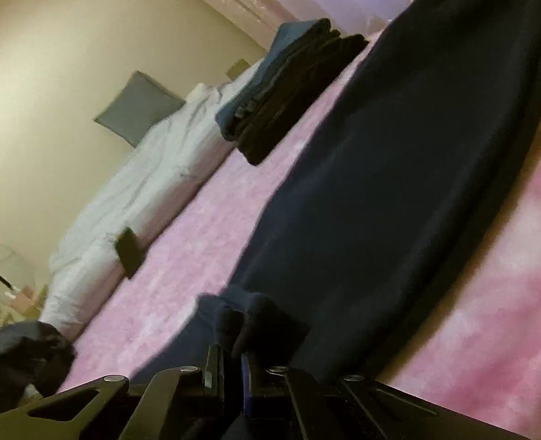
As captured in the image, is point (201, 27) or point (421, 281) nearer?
point (421, 281)

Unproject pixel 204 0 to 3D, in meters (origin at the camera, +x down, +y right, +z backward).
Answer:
(-1.370, -0.350, -1.753)

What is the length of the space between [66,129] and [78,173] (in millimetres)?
287

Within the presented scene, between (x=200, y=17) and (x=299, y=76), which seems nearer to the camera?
(x=299, y=76)

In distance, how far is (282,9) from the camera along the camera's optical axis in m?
1.429

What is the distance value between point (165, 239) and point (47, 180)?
142.0 centimetres

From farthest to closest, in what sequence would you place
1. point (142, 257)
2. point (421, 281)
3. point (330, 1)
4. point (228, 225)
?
point (330, 1), point (142, 257), point (228, 225), point (421, 281)

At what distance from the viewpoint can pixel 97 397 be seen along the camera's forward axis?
0.064 m

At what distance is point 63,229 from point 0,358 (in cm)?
137.6

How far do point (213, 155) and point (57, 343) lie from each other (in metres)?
0.652

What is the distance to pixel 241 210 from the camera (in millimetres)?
479

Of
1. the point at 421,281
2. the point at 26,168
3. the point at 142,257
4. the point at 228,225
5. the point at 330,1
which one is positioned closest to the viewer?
the point at 421,281

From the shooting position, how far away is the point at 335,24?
1310 millimetres

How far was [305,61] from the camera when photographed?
21.35 inches

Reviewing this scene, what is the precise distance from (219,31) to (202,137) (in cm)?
140.0

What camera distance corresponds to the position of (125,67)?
176.7cm

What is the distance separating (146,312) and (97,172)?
5.183 feet

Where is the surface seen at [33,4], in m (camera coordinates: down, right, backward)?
(-1.498, -1.451, -1.483)

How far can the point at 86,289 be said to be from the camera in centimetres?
85.4

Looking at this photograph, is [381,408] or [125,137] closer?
[381,408]

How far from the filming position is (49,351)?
2.187ft

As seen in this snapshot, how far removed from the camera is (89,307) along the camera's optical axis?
86.3 cm

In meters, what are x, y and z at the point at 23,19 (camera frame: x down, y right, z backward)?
(-1.389, -1.505, -1.480)
